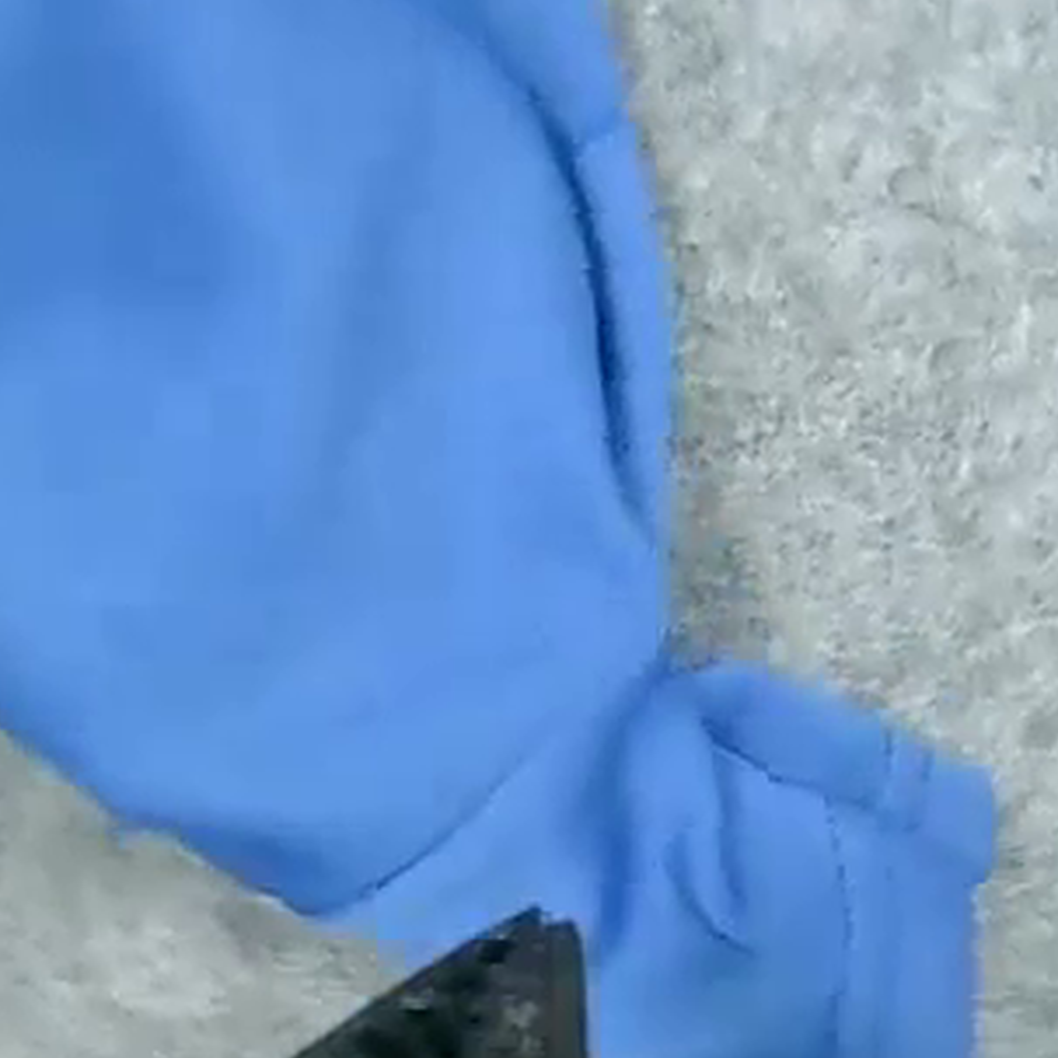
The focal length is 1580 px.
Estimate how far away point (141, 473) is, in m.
0.166
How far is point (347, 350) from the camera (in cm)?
16.9
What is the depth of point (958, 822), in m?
0.212
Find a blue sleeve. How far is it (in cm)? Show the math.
Pixel: (179, 343)
Edges: (153, 825), (599, 26)
Size in the image = sqrt((599 - 153)^2 + (825 - 26)^2) = 915 px
Actual size: about 10.1 cm
Distance = focal length * actual size / size in the image = 1580 * 10.1 / 915 = 17.4 cm
